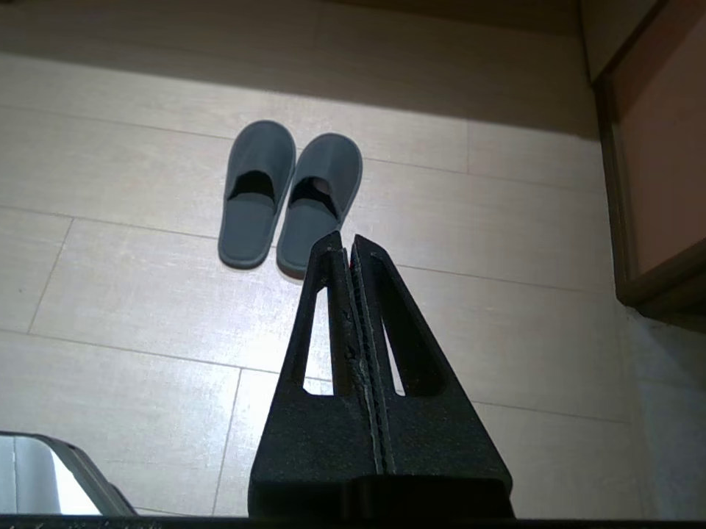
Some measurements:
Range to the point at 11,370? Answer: 0.620 metres.
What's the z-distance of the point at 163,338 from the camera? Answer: 0.670 metres.
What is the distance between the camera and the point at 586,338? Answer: 0.757 metres.
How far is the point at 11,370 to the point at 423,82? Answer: 0.845 metres.
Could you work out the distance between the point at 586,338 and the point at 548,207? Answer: 0.230 metres.
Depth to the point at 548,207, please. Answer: 0.846 metres.
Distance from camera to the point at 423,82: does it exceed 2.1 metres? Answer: No.
